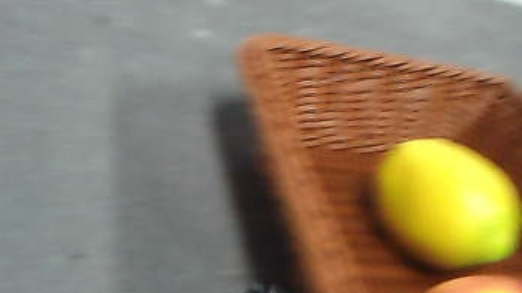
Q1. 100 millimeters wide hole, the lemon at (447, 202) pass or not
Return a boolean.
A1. True

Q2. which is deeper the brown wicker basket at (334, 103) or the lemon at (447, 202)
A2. The more distant is the brown wicker basket.

